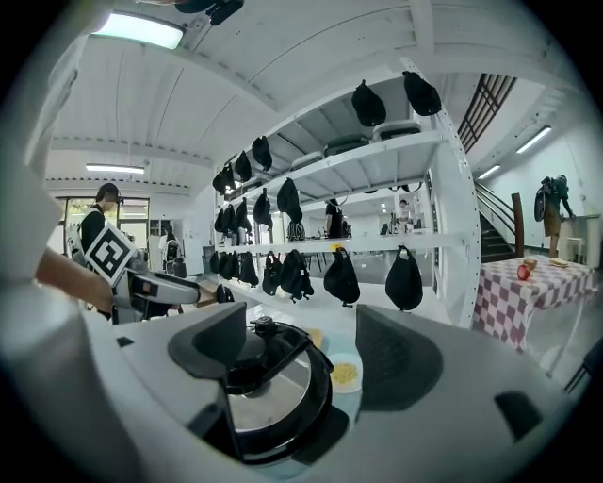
Find the real distance, not the image one, between the point at (323, 327) and the point at (215, 237).
about 55.9 inches

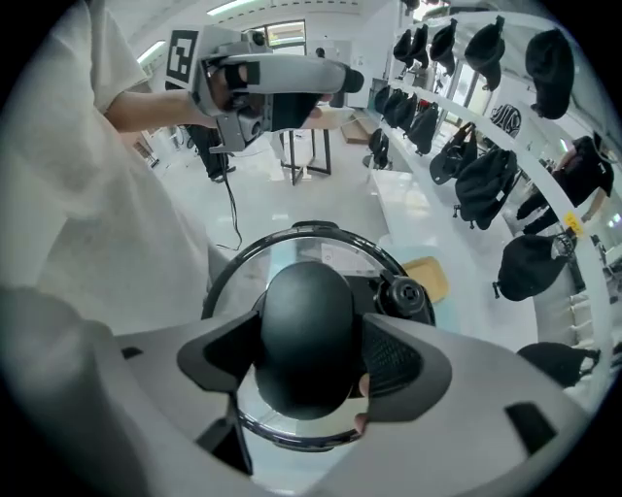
Find the real distance, not the image one, between the point at (352, 134) and the point at (208, 210).
about 98.4 inches

